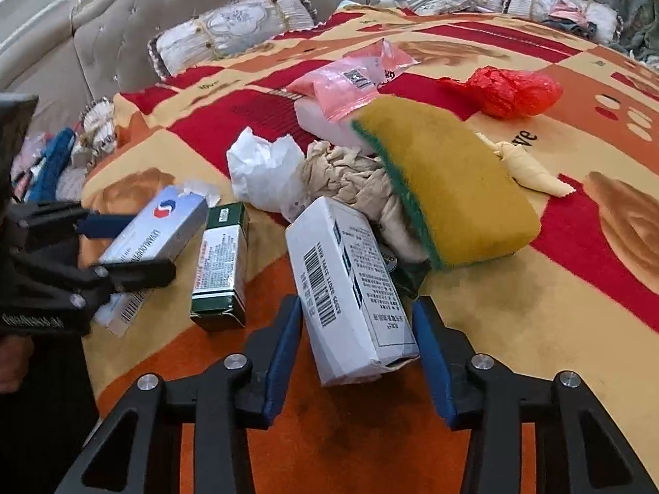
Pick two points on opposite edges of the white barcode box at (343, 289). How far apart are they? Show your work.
Physical span ≈ 3.6 cm
Endpoints: (301, 305), (388, 273)
Apparent span = sqrt((388 - 301)^2 + (305 - 273)^2) = 93 px
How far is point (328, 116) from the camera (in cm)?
20.4
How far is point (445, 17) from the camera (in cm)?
68.8
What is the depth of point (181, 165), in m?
0.256
